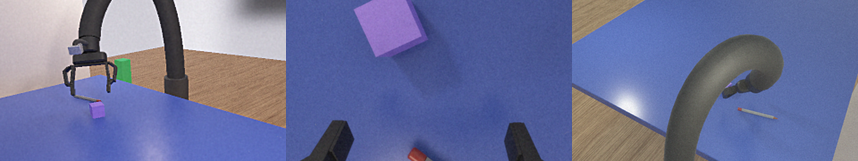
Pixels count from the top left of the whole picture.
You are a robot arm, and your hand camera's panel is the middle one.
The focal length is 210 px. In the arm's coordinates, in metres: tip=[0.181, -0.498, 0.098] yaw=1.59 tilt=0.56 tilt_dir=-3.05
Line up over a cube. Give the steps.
Cube: at (391, 24)
Spot straight below the gripper: (434, 112)
Offset right in the image ≈ -0.025 m
Offset up in the image ≈ 0.066 m
Image right, in the arm's axes = (cos(yaw), sin(yaw)) = (cos(1.59), sin(1.59)) = (-0.019, 1.000)
Image up, in the arm's axes = (-sin(yaw), cos(yaw)) = (-1.000, -0.019)
Move = offset right × image right + offset up × image up = -0.025 × (-0.019, 1.000) + 0.066 × (-1.000, -0.019) = (-0.066, -0.026) m
Target = tip + move = (0.181, -0.498) + (-0.066, -0.026) = (0.115, -0.524) m
Length of the move = √((-0.066)² + (-0.026)²) = 0.071 m
Lined up before the move (within 0.02 m)? 0.071 ≥ 0.02, so no
